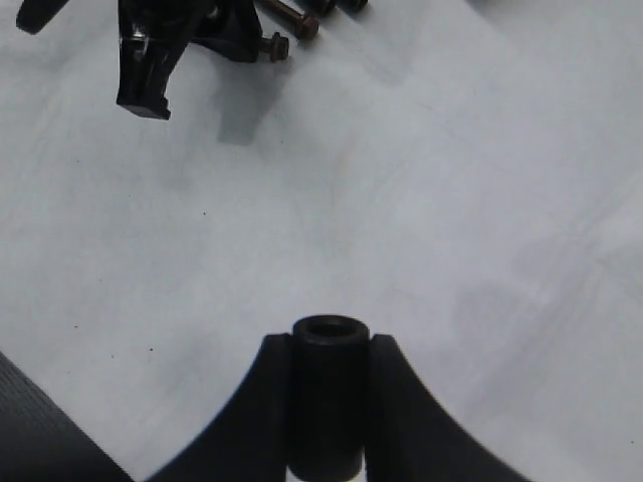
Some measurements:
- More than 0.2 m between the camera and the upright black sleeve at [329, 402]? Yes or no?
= no
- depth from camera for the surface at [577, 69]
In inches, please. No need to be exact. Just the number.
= 14
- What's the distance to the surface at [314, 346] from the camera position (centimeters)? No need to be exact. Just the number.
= 10
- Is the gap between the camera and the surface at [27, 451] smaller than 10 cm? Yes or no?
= no
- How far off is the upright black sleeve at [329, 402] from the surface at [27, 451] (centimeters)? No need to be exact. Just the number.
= 29
